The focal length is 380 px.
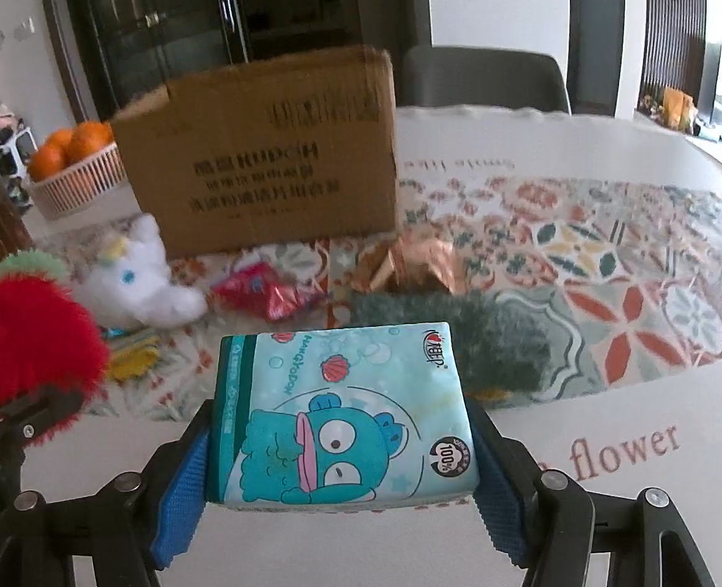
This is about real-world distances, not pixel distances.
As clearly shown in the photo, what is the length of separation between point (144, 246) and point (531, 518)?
0.311 meters

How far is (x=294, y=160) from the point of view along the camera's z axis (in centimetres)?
28.9

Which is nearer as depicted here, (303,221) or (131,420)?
(131,420)

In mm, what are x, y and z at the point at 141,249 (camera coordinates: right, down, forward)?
(-176, -37, 273)

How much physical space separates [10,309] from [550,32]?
68.77 inches

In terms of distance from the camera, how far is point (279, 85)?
244 millimetres

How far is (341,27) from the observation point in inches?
104.03

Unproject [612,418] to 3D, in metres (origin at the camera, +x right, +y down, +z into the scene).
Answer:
(0.161, 0.077, 0.197)

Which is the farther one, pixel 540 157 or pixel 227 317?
pixel 540 157

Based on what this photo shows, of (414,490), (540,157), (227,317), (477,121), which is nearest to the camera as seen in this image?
(414,490)

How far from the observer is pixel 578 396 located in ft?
0.696

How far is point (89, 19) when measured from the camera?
1043 mm

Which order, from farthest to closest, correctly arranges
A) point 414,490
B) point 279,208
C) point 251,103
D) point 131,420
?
point 279,208 > point 251,103 > point 131,420 > point 414,490

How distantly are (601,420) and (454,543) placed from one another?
11.9 cm

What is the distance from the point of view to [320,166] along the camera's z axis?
294mm

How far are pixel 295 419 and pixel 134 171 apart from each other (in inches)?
11.23

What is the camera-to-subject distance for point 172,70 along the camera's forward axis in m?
1.313

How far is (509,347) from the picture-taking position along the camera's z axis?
0.204 metres

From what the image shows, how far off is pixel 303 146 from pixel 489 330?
0.192m

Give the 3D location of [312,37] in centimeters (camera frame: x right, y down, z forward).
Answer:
(-37.2, -211.9, 265.5)

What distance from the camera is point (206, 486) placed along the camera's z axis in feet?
0.286

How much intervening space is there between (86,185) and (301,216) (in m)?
0.418

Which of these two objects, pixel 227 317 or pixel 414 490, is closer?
pixel 414 490
